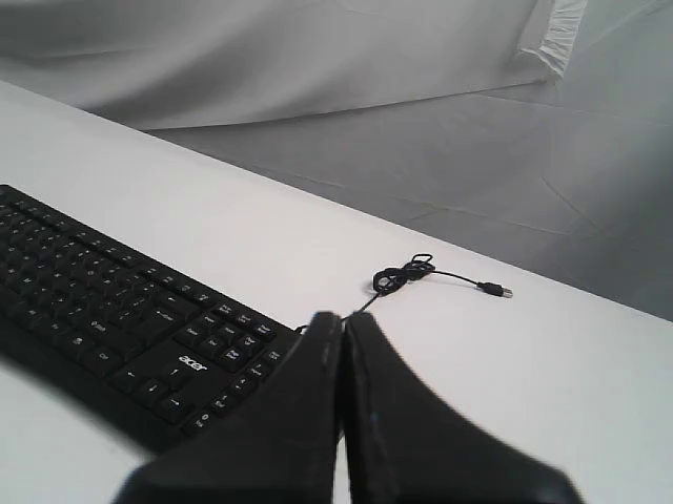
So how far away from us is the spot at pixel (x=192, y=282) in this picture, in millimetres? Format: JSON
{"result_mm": 417}
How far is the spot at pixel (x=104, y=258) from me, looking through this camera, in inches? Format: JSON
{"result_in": 18.0}
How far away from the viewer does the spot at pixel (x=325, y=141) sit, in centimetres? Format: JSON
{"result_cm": 112.0}
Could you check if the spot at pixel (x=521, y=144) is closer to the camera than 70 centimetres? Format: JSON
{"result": false}
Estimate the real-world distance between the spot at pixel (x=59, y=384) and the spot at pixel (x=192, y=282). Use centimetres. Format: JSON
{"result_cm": 11.7}
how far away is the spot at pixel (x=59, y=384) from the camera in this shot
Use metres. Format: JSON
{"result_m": 0.336}
